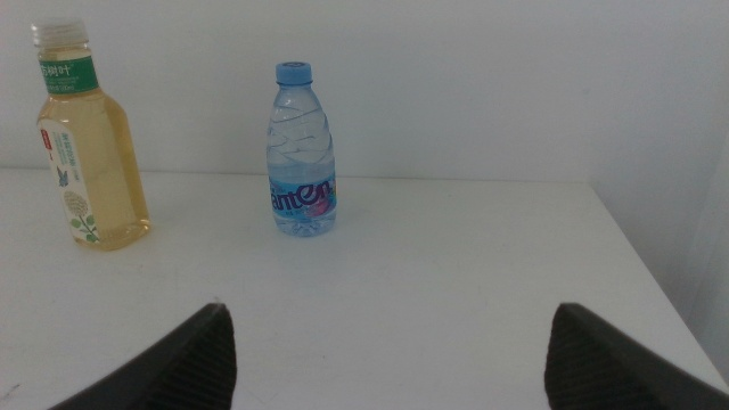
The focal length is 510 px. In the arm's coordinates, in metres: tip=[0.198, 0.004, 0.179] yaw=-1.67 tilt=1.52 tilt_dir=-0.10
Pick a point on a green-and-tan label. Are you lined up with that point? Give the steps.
Green-and-tan label: pixel (70, 75)
Where the gripper would land, going straight down: below the picture
Offset right in the picture ≈ -0.248 m
Offset up in the picture ≈ 0.333 m
Picture right, in the arm's axes = (cos(yaw), sin(yaw)) = (cos(-1.67), sin(-1.67)) = (-0.099, -0.995)
Picture up, in the arm's axes = (-sin(yaw), cos(yaw)) = (0.995, -0.099)
Move = offset right * picture right + offset up * picture up = -0.248 * (-0.099, -0.995) + 0.333 * (0.995, -0.099) = (0.356, 0.214) m
New position = tip + move = (0.198, 0.004) + (0.356, 0.214) = (0.554, 0.218) m
Length of the move = sqrt(0.356^2 + 0.214^2) = 0.415 m
Lined up (within 0.02 m)? 0.415 >= 0.02, so no
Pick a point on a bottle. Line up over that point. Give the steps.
Bottle: pixel (82, 117)
Where the gripper would land, going straight down: below the picture
Offset right in the picture ≈ -0.246 m
Offset up in the picture ≈ 0.333 m
Picture right, in the arm's axes = (cos(yaw), sin(yaw)) = (cos(-1.67), sin(-1.67)) = (-0.099, -0.995)
Picture up, in the arm's axes = (-sin(yaw), cos(yaw)) = (0.995, -0.099)
Move = offset right * picture right + offset up * picture up = -0.246 * (-0.099, -0.995) + 0.333 * (0.995, -0.099) = (0.356, 0.212) m
New position = tip + move = (0.198, 0.004) + (0.356, 0.212) = (0.554, 0.216) m
Length of the move = sqrt(0.356^2 + 0.212^2) = 0.414 m
Lined up before the move (within 0.02 m)? 0.414 >= 0.02, so no
